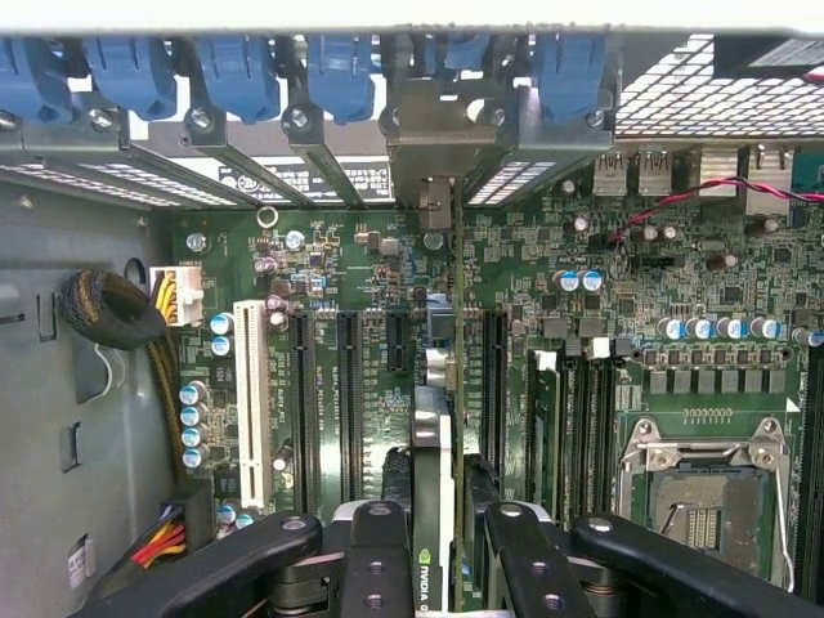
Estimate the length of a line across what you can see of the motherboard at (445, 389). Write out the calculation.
True size ~ 27.3 cm
Endpoints: (181, 398), (809, 378)
Size in pixels = sqrt((809 - 181)**2 + (398 - 378)**2) = 628 px
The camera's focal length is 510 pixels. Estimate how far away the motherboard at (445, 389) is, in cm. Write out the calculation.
Depth = focal length * true size / size in pixels = 510 * 27.3 / 628 = 22.2 cm
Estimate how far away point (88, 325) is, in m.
0.15
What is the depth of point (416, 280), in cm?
21.6
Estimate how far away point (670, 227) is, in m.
0.20
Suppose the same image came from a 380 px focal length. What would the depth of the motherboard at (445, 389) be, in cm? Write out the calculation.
Depth = focal length * true size / size in pixels = 380 * 27.3 / 628 = 16.5 cm
